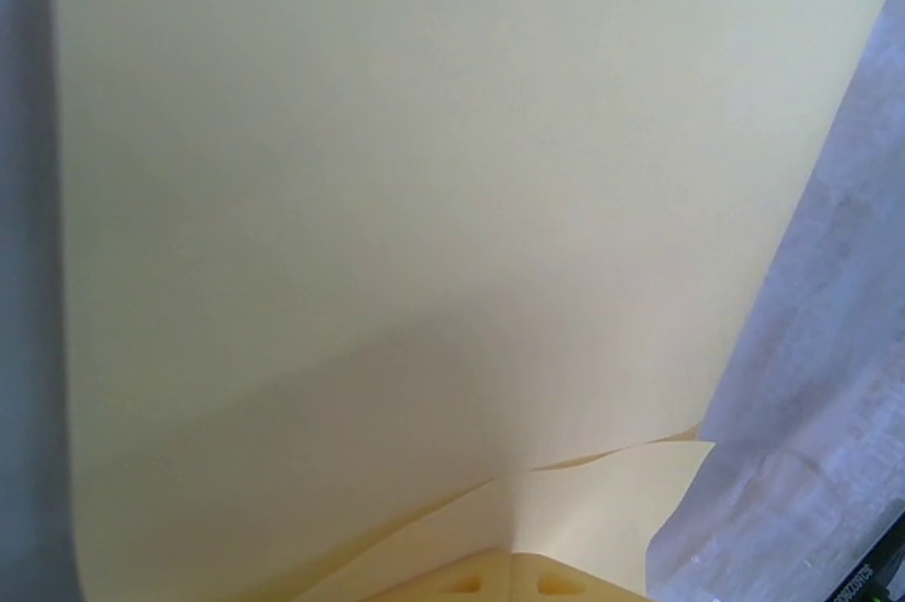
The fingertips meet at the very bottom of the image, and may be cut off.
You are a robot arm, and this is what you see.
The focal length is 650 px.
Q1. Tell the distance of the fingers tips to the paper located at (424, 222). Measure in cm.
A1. 5.8

